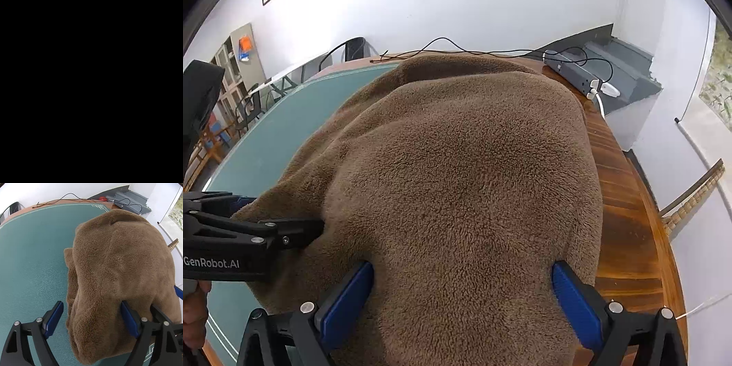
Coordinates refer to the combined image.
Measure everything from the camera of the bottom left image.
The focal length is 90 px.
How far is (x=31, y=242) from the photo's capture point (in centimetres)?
21.9

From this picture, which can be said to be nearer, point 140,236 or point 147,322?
point 147,322

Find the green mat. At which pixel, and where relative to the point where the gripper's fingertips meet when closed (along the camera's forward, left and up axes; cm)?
(23, 267), offset (4.6, 17.8, 6.3)

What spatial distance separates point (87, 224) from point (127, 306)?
12.8 cm

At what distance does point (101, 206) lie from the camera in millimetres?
431

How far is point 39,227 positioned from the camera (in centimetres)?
26.0

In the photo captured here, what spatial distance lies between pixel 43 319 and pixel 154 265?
157 millimetres

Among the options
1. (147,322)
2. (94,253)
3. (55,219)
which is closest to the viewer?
(147,322)

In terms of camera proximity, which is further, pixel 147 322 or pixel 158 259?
pixel 158 259

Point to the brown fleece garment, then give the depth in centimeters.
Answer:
(118, 270), 10.4 centimeters

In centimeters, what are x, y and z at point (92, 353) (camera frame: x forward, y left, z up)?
(6.9, -0.1, -9.0)

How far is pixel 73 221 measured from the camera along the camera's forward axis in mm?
297

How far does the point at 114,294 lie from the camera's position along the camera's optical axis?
0.313 feet

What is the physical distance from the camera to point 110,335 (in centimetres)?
8.3

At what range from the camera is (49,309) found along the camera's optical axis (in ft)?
0.472

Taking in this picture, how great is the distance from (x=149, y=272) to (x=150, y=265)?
0.010 m

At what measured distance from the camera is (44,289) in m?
0.160

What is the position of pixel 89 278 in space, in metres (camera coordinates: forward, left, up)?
(0.100, 0.003, -0.004)

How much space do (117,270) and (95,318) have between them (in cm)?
6.3
